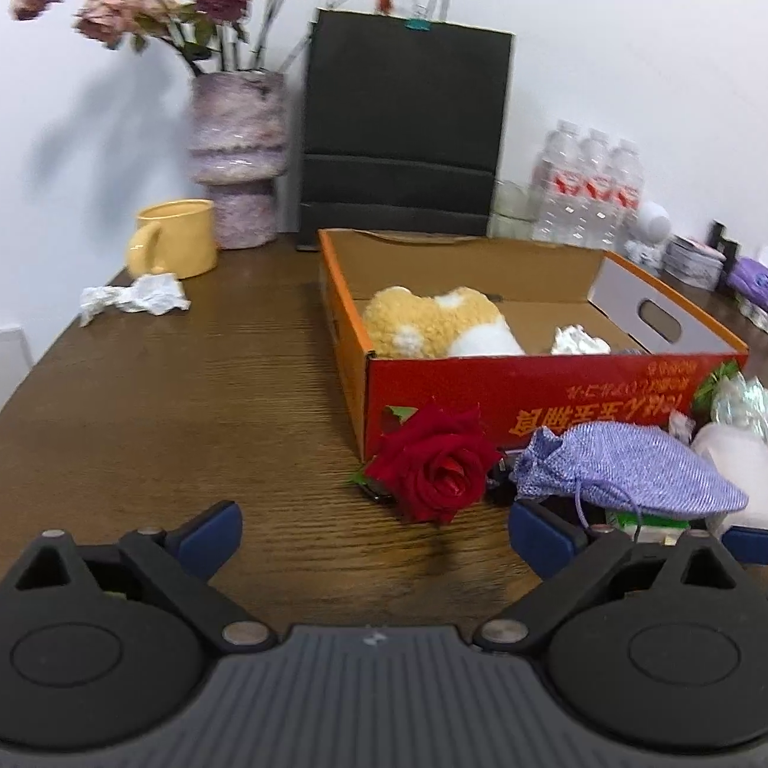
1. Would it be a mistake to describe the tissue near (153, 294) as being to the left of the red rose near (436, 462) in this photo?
no
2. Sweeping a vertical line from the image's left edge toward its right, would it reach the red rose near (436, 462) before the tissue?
no
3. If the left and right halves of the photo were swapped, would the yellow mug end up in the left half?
no
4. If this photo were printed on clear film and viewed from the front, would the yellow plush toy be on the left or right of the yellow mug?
right
